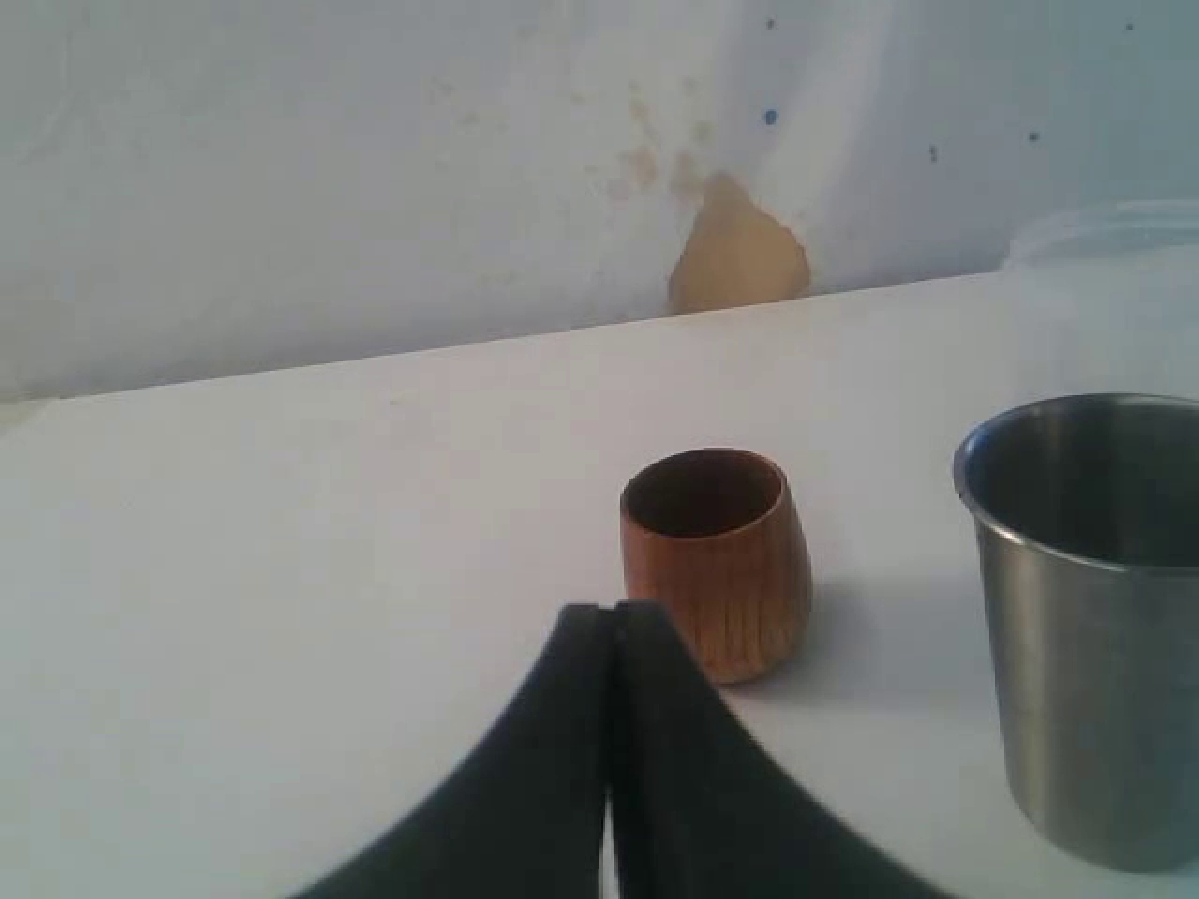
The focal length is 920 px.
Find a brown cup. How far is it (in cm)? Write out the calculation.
Position in the image: (718, 557)
Opposite edges: (692, 450), (739, 683)
Apparent span = sqrt((739 - 692)**2 + (683 - 450)**2) = 238 px
Actual span ~ 9.1 cm
Distance from the camera = focal length * actual span / apparent span = 920 * 9.1 / 238 = 35.2 cm
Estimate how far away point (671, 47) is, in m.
0.641
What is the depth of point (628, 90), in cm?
65.8
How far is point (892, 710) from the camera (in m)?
0.331
